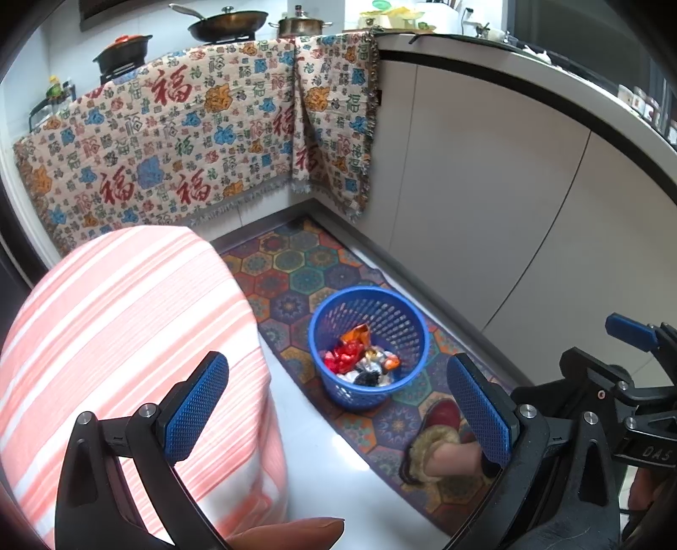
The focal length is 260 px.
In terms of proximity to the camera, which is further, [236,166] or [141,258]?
[236,166]

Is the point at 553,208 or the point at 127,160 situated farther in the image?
the point at 127,160

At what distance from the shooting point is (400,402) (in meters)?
0.65

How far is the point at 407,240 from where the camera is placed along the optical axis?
78.5cm

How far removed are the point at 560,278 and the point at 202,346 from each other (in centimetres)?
65.7

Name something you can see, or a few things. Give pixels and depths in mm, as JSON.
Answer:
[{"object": "striped pink cloth-covered stool", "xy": [118, 321], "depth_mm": 271}]

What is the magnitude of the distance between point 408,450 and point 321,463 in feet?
0.74

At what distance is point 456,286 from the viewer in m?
0.70

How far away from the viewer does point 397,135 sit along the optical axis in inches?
24.06

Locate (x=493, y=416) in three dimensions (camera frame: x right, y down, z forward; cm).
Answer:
(5.1, 4.5, 6.6)

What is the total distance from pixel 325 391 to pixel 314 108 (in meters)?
0.85

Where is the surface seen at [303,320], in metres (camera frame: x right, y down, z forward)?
(-0.108, 0.126, 0.828)

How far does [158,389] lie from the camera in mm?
220

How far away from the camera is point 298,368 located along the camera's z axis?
71.6 centimetres

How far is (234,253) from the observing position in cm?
102.8

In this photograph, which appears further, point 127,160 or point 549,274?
point 127,160

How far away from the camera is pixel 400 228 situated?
784 mm

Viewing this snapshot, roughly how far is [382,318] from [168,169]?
0.77 m
